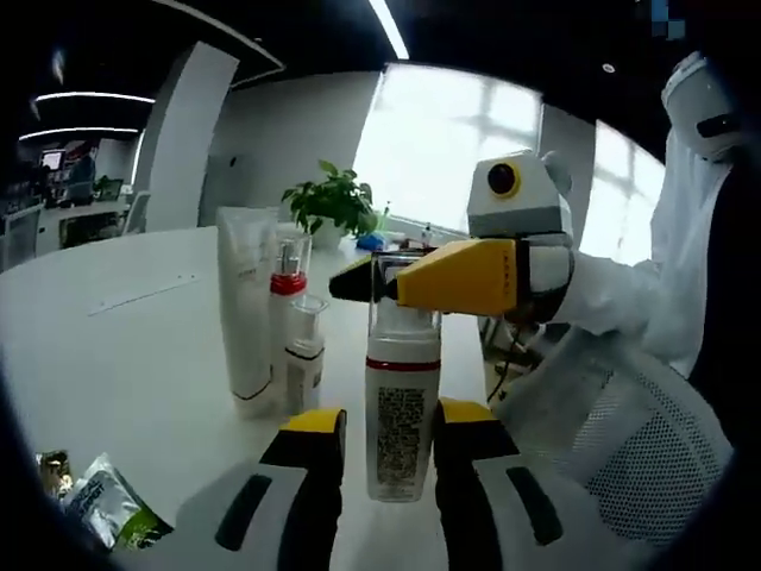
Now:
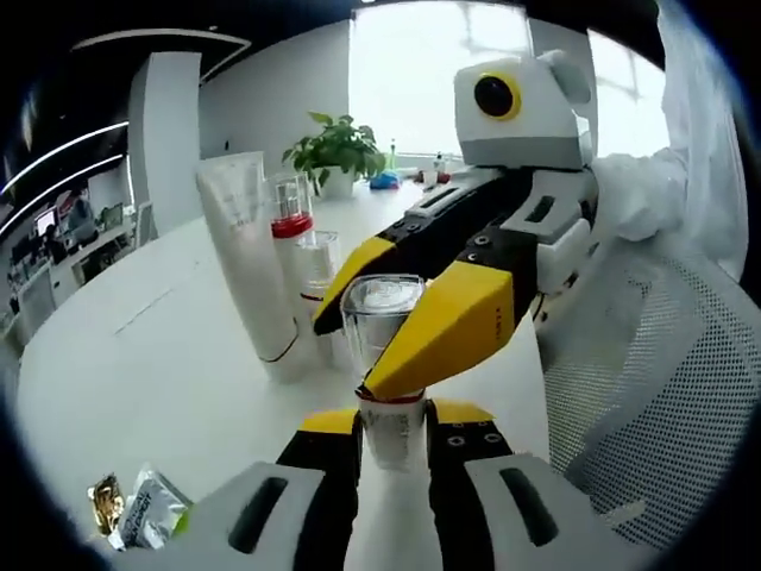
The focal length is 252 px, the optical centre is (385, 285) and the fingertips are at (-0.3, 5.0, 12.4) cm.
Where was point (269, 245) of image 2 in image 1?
[265, 296]
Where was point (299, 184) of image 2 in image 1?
[302, 247]
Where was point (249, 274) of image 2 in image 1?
[242, 318]
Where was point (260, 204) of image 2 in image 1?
[267, 258]
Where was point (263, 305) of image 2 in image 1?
[249, 348]
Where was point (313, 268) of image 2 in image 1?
[302, 329]
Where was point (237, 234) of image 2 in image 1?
[241, 282]
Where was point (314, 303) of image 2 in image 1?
[295, 359]
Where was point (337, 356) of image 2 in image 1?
[305, 405]
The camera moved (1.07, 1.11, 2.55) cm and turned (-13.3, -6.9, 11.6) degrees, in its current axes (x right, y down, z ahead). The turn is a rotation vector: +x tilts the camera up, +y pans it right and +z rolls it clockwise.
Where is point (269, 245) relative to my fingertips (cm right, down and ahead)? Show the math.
In image 1: (265, 296)
Lens distortion: small
Without the rotation = (265, 296) rotated by (13.3, 6.9, -11.6) degrees = (298, 258)
Shift in x = 298 − 269 = 29 px
Pixels from centre = 298 − 385 = -87 px
Depth = (focal length × move right − pixels from centre × move ahead) / shift = (252 × 1.07 − (-87) × 2.55) / 29 = (269.64 − (-221.85)) / 29 = 491.49 / 29 = 16.9 cm
Right of the camera ≈ -8.4 cm
Down from the camera ≈ -2.9 cm
Offset = (right, down, depth) − fingertips = (-8.4, -2.9, 16.9) − (-0.3, 5.0, 12.4) = (-8.1, -7.9, 4.5) cm
Between the fingers? no
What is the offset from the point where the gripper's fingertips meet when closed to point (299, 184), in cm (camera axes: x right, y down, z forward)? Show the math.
In image 1: (302, 247)
Lens distortion: too large to triangulate
Depth by eye ≈ 18.2 cm
Right of the camera ≈ -6.9 cm
Down from the camera ≈ -8.1 cm
Offset = (right, down, depth) − fingertips = (-6.9, -8.1, 18.2) − (-0.3, 5.0, 12.4) = (-6.6, -13.1, 5.8) cm
Between the fingers? no
